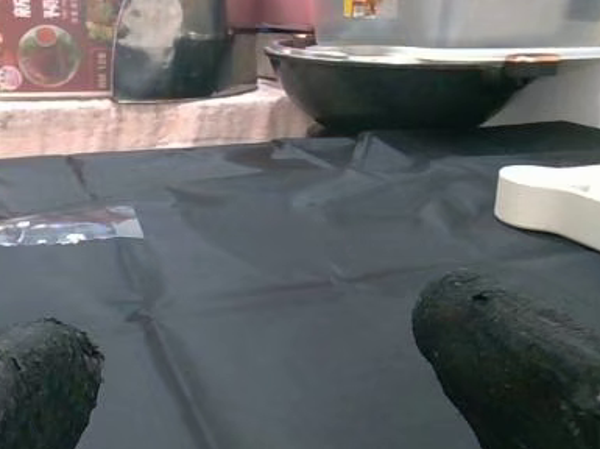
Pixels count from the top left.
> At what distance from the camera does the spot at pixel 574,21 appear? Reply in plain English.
The depth is 79.8 cm.
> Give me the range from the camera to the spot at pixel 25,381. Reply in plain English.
Maybe 7.4 cm.
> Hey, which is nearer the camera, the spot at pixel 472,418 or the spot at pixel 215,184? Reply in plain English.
The spot at pixel 472,418, I think.
